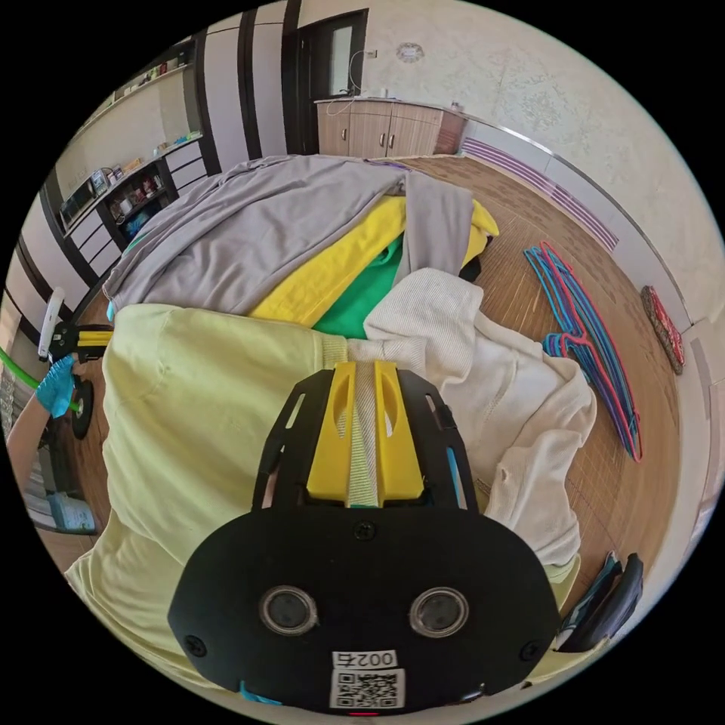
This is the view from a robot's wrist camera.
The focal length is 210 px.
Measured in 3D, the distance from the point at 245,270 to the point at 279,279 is 81 mm.
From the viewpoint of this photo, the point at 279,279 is 215 mm away.
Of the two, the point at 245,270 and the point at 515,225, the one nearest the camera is the point at 245,270.
